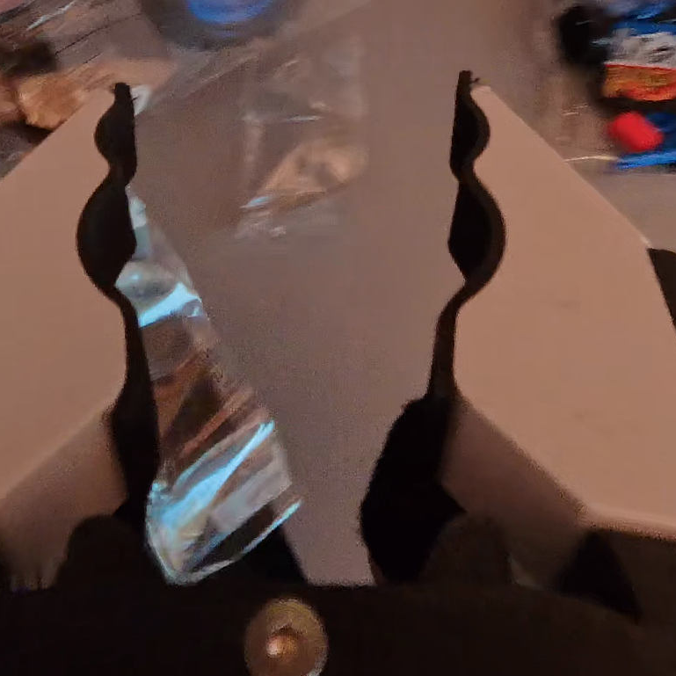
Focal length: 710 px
Question: Estimate the camera's range to the spot at (3, 203). Give it in cm. Answer in JSON.
Answer: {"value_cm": 9.4}

Question: distance camera the spot at (501, 358)
Give it in cm. Answer in JSON.
Answer: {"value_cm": 8.0}

Question: Estimate the real-world distance between the spot at (356, 105) and the spot at (410, 304). Give it in cm. Answer in JSON.
Answer: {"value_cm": 7.7}

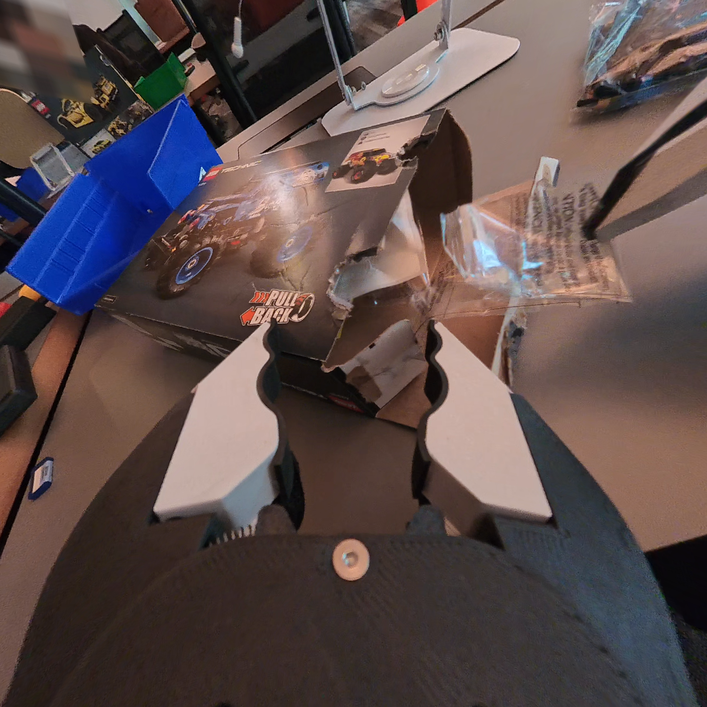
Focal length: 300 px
Question: Estimate the camera's range to the spot at (256, 400). Give it in cm. Answer in JSON.
Answer: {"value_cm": 8.7}

Question: distance camera the spot at (509, 369)
Give it in cm. Answer in JSON.
Answer: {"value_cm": 16.6}

Question: Estimate the real-world distance between the spot at (476, 699) and the spot at (576, 124). Give it in cm. Answer in JSON.
Answer: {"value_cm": 35.0}

